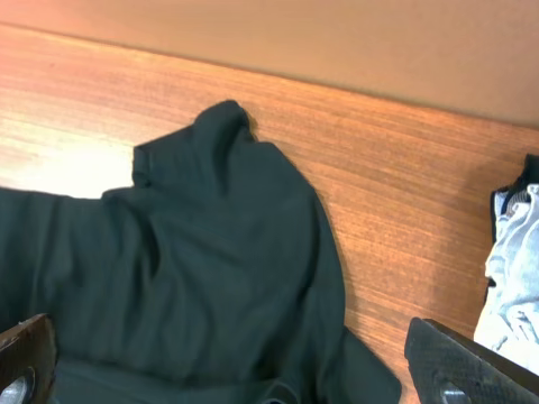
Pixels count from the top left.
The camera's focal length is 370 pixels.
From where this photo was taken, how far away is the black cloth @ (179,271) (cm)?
Roughly 36.4cm

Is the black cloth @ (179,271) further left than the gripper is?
Yes

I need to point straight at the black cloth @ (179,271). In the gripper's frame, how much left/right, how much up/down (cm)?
Left: 6.1cm, then down: 14.4cm

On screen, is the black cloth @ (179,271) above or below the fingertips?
Above

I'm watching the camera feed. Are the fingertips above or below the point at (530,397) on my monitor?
Above

